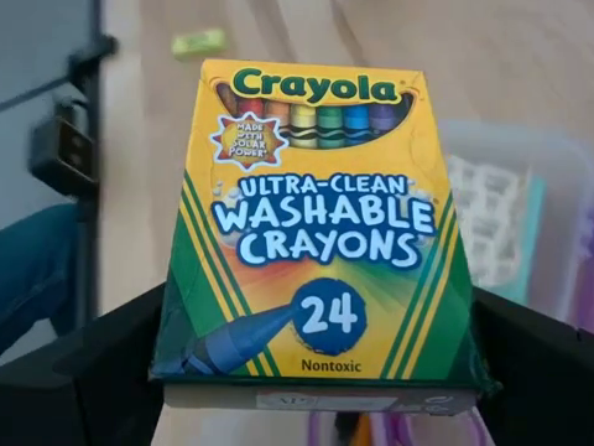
### What's the distance between the spot at pixel (354, 191) and the yellow-green cardboard crayon box at pixel (316, 229), in mm? Roughly is fine.
Around 15 mm.

### What's the distance between the spot at pixel (433, 322) and the spot at pixel (201, 198), in mm? Roughly is fine.
Around 57 mm.

### What's the distance between the spot at pixel (448, 328) and the spot at pixel (78, 203), in mm? Roughly is fine.
Around 315 mm.

### What's the distance between the spot at pixel (485, 222) and the spot at pixel (343, 216), in mm? Roughly is fine.
Around 161 mm.

### Tell me if the yellow-green cardboard crayon box at pixel (316, 229) is beyond 50 mm from the camera. (yes/no)
Yes.

### Quick one: depth of the spot at pixel (201, 198), in mm? Roughly is fine.
Around 92 mm.

### Which one is more distant from the lens: the spot at pixel (354, 191) or the spot at pixel (78, 203)?
The spot at pixel (78, 203).

### Looking at this photo, what's the depth of the spot at pixel (448, 328), in mm? Roughly is fine.
Around 80 mm.

